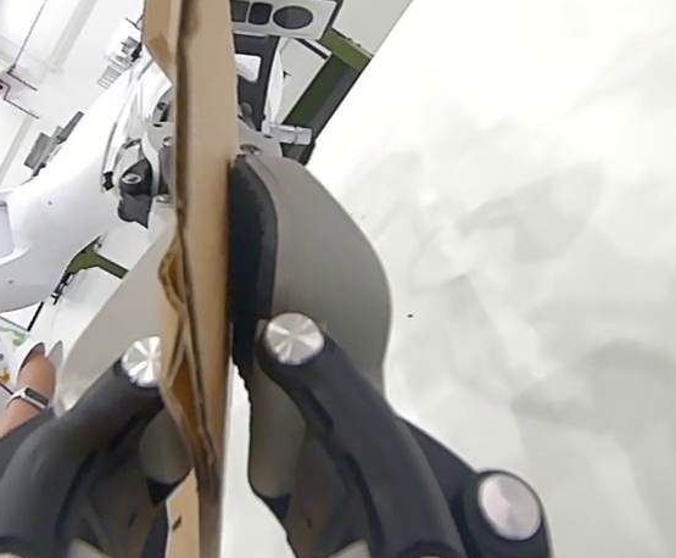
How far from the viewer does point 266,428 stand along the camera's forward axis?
89 millimetres

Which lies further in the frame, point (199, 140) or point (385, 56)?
point (385, 56)

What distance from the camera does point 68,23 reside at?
511.6 centimetres

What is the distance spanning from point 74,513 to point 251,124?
27.8 cm

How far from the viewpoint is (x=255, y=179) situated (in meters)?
0.101

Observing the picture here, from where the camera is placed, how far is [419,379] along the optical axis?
0.359 metres

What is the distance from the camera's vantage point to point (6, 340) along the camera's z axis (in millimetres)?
945

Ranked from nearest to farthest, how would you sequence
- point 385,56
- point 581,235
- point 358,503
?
point 358,503 < point 581,235 < point 385,56

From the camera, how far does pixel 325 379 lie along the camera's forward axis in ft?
0.269

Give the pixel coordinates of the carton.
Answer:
[202,65]

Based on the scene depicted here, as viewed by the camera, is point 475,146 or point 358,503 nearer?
point 358,503

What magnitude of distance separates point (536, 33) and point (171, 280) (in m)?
0.381

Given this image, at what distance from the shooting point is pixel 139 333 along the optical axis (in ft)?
0.308

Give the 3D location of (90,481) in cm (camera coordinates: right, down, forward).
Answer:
(-3.1, 2.5, 7.2)

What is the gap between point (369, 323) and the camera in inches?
3.92

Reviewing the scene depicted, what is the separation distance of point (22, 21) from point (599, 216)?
665.4 centimetres

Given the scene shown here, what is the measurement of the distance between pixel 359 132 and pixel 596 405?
376 millimetres

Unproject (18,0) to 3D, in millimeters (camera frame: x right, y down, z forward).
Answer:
(-3314, -2888, 5285)
